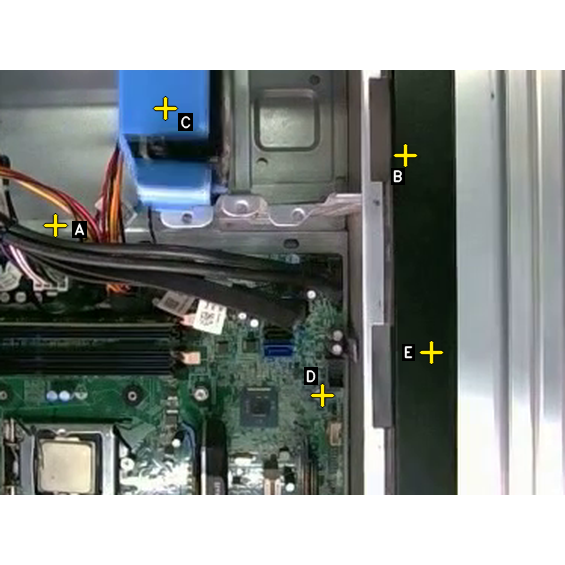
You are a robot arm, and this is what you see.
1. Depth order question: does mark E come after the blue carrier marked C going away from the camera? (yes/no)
Yes
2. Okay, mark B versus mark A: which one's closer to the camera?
Mark B
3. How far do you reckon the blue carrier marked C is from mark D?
About 24.2 cm
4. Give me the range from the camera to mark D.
About 34.0 cm
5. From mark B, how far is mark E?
About 5.9 cm
